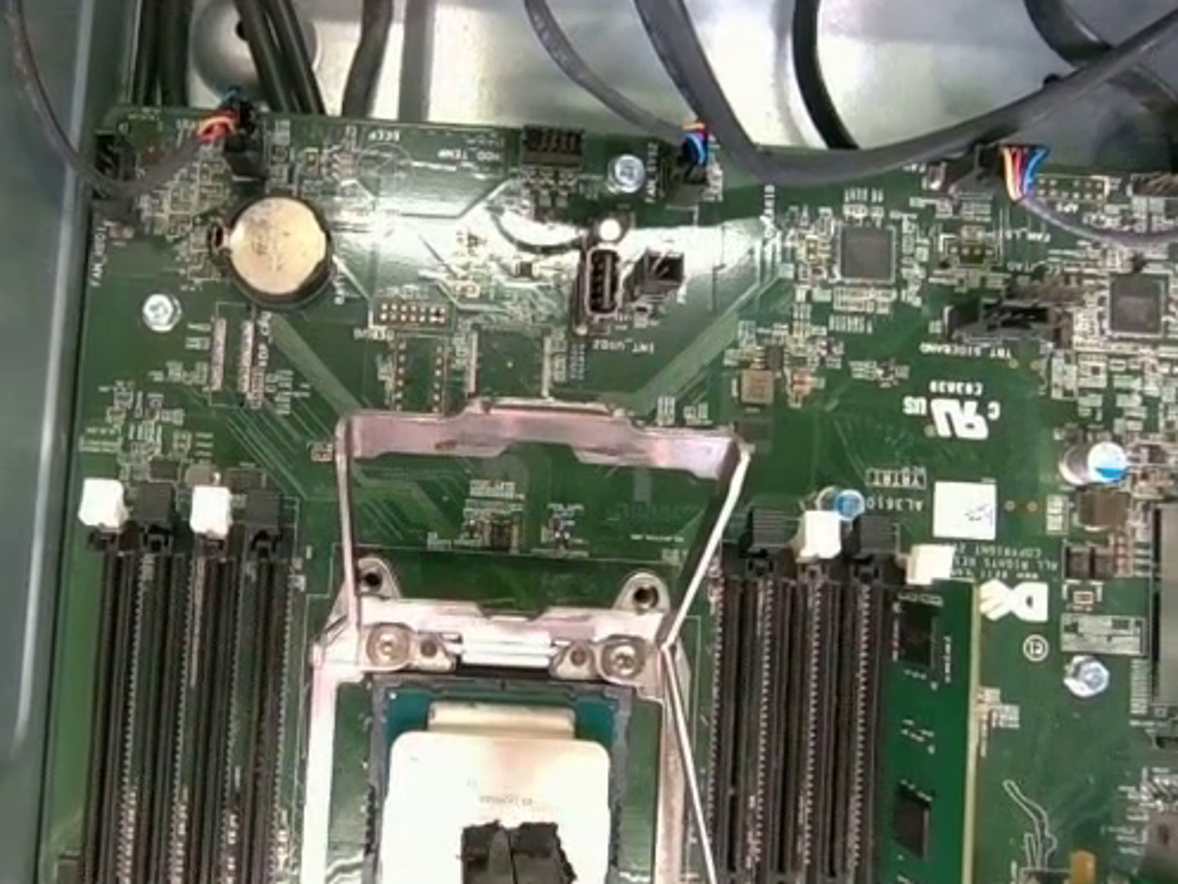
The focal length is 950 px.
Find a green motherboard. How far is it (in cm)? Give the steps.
Pixel: (960, 405)
Edge pixels: (65, 572), (1155, 572)
Size in pixels = 1155 − 65 = 1090 px
Actual size ≈ 22.4 cm
Distance from the camera = focal length × actual size ÷ size in pixels = 950 × 22.4 ÷ 1090 = 19.5 cm
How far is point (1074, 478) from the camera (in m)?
0.194
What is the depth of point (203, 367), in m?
0.193
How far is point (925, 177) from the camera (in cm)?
19.9
